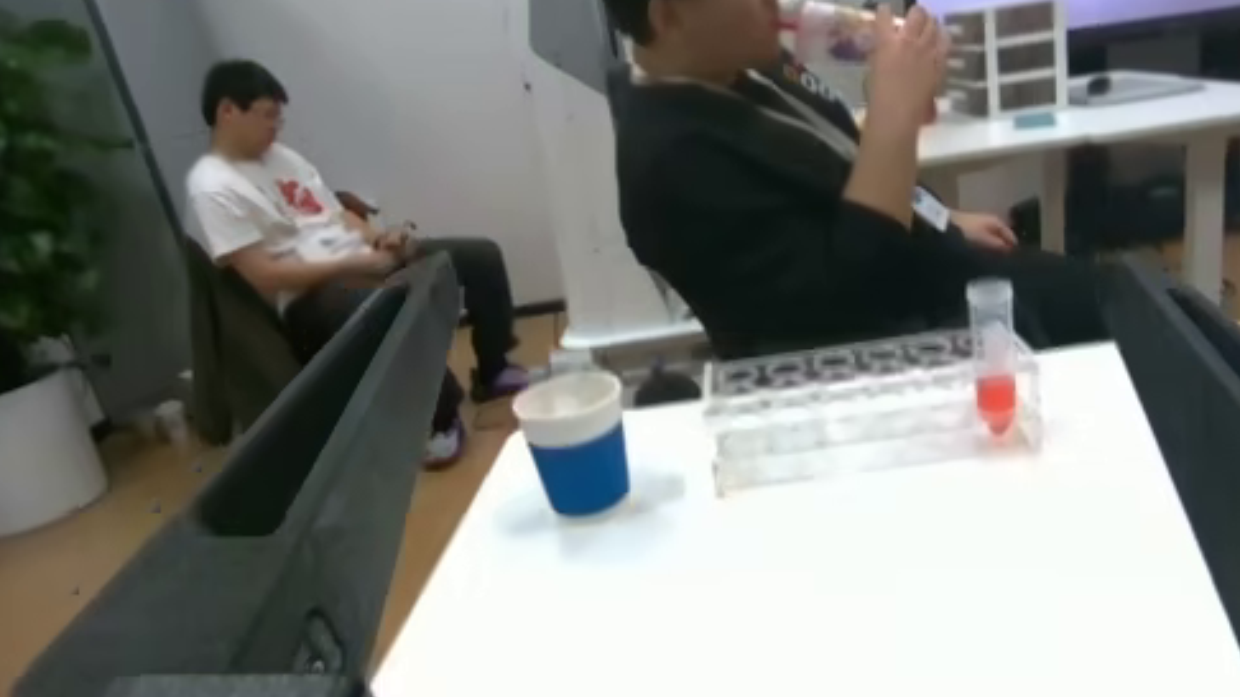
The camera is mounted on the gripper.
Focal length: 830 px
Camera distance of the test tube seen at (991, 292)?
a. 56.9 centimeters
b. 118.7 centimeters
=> a
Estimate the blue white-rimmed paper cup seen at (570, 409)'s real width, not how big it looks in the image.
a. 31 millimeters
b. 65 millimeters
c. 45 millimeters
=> b
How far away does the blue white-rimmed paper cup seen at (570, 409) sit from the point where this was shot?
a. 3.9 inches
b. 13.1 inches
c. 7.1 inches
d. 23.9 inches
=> d
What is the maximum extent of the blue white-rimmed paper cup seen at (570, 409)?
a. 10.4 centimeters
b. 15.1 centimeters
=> a
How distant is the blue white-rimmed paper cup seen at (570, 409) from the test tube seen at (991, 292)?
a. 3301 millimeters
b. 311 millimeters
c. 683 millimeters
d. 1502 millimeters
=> b
